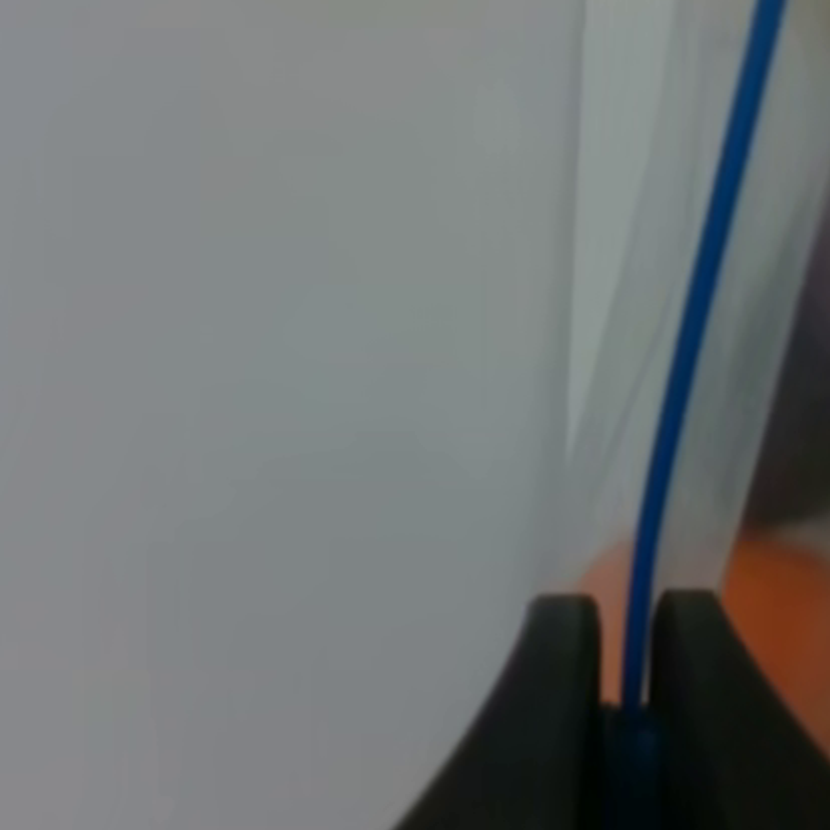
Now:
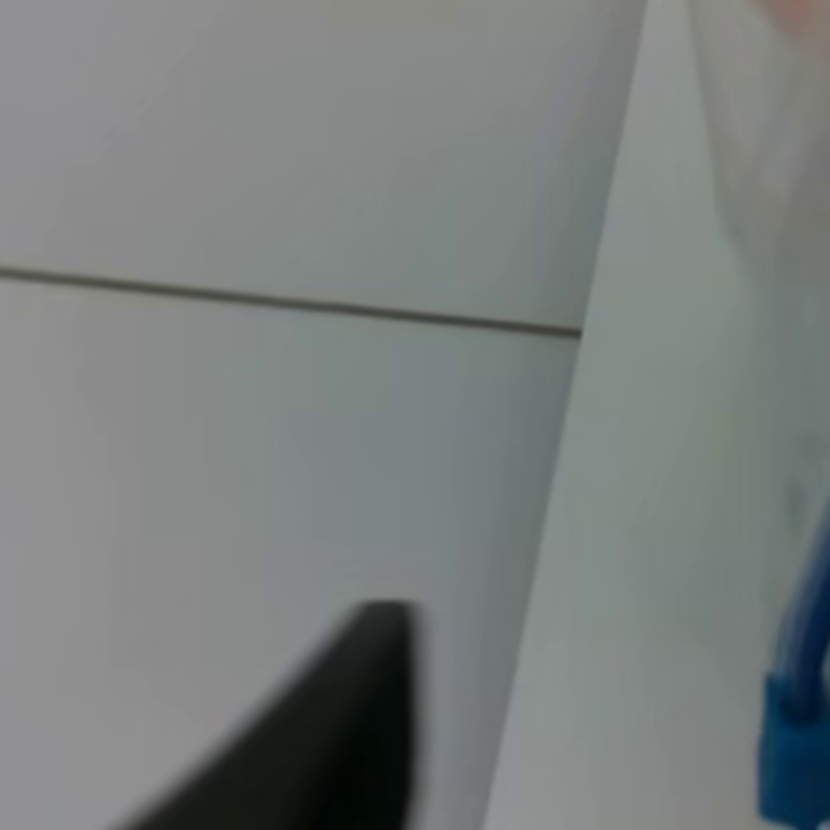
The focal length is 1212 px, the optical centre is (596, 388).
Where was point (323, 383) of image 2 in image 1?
out of view
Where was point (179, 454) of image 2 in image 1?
out of view
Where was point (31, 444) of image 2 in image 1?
out of view
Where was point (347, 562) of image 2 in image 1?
out of view
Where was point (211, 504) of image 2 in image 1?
out of view
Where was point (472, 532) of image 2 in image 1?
out of view
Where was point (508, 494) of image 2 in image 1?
out of view
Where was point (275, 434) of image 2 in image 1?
out of view
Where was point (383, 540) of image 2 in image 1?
out of view
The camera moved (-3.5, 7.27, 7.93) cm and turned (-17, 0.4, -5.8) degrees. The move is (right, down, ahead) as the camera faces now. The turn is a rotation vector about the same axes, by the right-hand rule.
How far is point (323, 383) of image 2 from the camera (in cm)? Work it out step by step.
In image 1: out of view, so can't triangulate
Depth ≈ 47.4 cm
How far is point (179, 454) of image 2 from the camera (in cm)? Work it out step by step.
In image 1: out of view, so can't triangulate
Depth ≈ 46.6 cm
